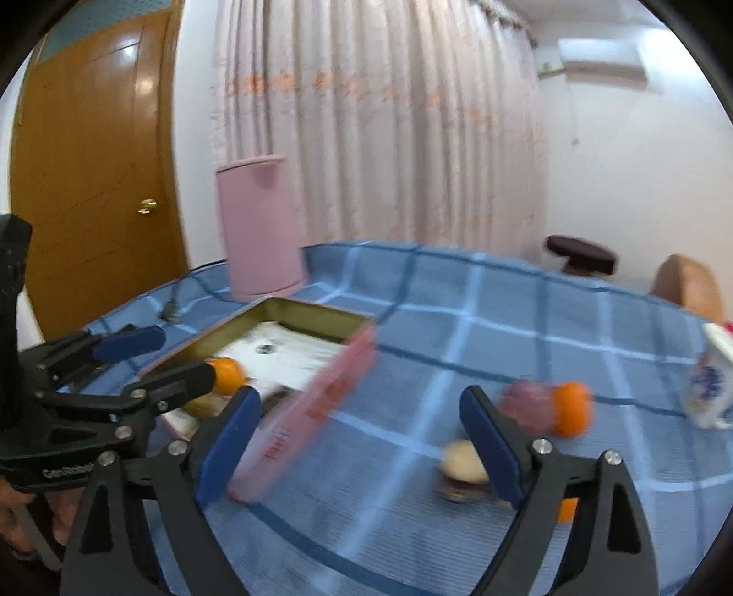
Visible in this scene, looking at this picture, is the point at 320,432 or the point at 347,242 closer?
the point at 320,432

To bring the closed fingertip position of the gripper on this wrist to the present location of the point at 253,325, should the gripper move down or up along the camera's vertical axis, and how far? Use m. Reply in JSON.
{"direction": "up", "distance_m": 0.023}

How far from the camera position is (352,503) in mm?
150

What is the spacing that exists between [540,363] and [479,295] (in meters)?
0.140

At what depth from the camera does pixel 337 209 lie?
1103mm

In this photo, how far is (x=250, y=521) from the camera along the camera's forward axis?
0.438ft

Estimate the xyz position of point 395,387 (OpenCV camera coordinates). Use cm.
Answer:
(3.5, 6.7, 25.0)

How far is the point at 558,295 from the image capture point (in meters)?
0.323

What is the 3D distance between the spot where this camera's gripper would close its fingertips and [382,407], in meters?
0.109

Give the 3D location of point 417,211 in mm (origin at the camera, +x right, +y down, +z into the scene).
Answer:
(312, -535, 1376)

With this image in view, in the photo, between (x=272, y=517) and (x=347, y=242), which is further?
(x=347, y=242)

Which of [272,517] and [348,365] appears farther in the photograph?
[348,365]

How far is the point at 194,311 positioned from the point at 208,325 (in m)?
0.069

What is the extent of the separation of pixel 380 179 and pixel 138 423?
130.3 cm

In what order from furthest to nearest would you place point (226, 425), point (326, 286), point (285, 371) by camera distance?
1. point (326, 286)
2. point (285, 371)
3. point (226, 425)

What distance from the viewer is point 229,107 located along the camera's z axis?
0.714 metres

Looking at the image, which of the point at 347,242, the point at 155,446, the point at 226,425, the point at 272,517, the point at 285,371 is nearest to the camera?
the point at 226,425

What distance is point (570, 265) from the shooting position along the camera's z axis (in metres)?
1.552

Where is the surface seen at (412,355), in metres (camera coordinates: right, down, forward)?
(0.058, 0.043, 0.292)

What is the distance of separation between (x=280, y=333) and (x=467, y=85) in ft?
5.805

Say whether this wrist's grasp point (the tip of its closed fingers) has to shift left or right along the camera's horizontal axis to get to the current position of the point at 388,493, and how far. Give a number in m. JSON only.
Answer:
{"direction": "right", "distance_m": 0.019}

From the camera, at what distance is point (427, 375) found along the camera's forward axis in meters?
0.260

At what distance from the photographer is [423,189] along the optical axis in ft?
4.334

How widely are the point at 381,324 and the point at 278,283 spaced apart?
0.184 meters

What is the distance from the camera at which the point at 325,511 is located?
5.71 inches

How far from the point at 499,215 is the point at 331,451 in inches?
79.50

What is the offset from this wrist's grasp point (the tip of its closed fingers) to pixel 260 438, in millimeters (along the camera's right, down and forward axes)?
(-59, 38, 19)
